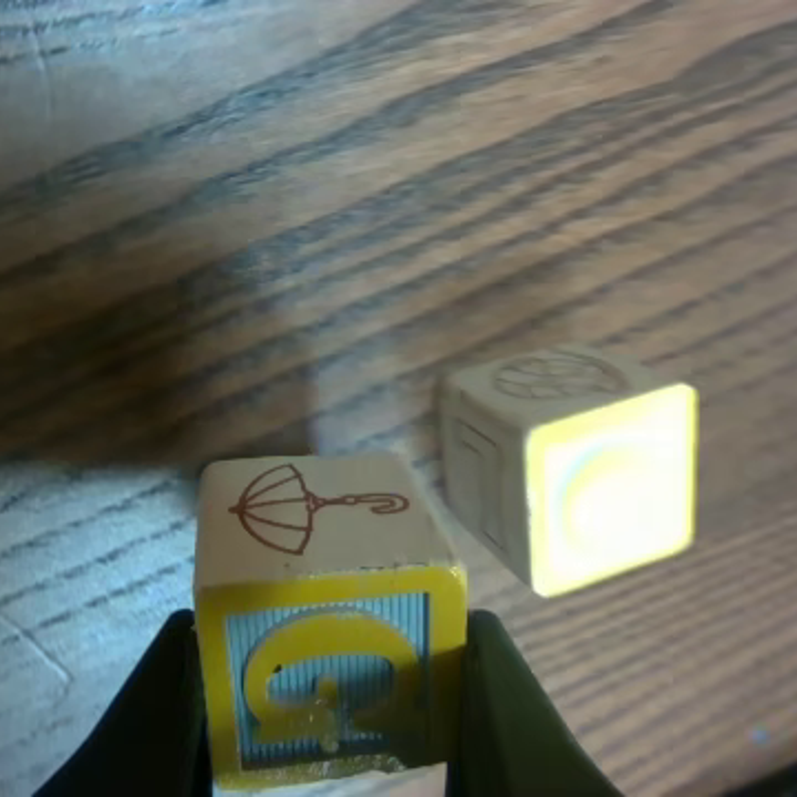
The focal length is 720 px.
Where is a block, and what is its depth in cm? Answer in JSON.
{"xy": [330, 576], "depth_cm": 7.7}
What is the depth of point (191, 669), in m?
0.078
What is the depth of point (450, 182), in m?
0.120
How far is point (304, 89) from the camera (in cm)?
10.9
